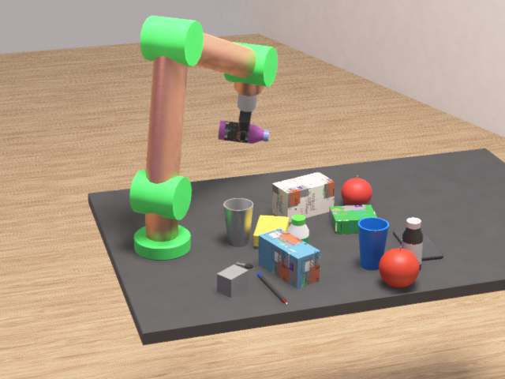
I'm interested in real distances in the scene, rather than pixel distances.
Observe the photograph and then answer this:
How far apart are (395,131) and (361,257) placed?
10.289 ft

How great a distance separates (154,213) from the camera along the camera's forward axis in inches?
93.14

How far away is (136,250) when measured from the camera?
2.406 metres

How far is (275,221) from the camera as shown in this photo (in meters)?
2.486

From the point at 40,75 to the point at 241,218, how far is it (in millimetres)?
4041

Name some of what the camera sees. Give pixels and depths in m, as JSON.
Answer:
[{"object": "box", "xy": [289, 258], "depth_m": 2.267}, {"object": "block", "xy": [232, 281], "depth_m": 2.224}]

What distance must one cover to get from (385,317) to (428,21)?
7.598 feet

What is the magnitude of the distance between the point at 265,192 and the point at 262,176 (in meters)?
0.100

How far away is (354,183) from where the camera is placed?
8.561 ft

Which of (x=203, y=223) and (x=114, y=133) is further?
(x=114, y=133)

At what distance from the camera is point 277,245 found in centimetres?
229.6

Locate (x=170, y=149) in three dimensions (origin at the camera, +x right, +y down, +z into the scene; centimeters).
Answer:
(-17.5, -8.5, 233.2)

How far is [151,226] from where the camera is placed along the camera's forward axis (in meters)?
2.384

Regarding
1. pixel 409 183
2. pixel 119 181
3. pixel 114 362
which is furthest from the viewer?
pixel 119 181

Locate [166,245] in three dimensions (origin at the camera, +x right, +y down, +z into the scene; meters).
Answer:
(-0.187, 0.121, 2.377)

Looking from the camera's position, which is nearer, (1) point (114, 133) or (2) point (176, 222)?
(2) point (176, 222)

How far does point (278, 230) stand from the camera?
7.737 ft

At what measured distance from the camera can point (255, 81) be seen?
2.607 meters
